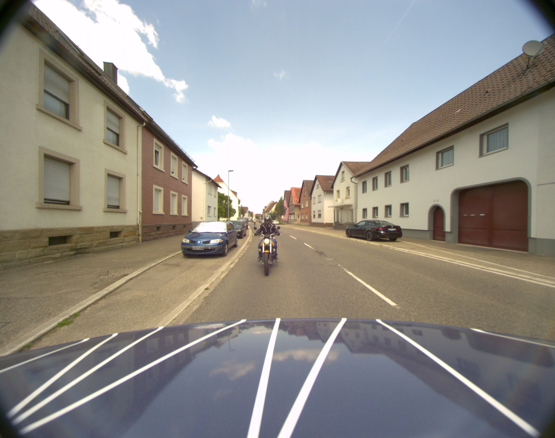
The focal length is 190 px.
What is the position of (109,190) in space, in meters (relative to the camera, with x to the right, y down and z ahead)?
(-7.72, -1.41, 8.87)

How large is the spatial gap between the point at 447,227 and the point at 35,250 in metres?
17.4

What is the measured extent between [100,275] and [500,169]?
15.2 m

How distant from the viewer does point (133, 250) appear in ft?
30.6

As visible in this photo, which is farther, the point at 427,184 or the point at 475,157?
the point at 427,184

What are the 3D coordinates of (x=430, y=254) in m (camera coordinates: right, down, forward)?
(6.43, 1.43, 8.26)

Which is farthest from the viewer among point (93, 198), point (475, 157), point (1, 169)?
point (475, 157)

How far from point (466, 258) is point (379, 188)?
11.1m

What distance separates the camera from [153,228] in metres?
12.3

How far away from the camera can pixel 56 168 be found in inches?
258

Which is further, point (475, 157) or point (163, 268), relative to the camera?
point (475, 157)

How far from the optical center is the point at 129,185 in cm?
999

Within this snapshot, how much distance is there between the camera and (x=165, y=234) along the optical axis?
1381cm

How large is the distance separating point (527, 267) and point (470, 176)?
5.43m

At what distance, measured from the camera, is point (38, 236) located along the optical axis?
19.1ft

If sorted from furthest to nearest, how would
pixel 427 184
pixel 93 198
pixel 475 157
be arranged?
1. pixel 427 184
2. pixel 475 157
3. pixel 93 198

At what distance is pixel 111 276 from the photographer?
5349mm

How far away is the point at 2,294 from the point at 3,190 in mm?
2974

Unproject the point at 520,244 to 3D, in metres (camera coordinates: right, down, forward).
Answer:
(9.93, 0.94, 7.99)

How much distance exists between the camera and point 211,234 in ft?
27.1

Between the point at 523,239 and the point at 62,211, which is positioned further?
the point at 523,239

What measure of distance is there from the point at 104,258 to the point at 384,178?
62.1ft

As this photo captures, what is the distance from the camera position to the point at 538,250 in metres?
7.21
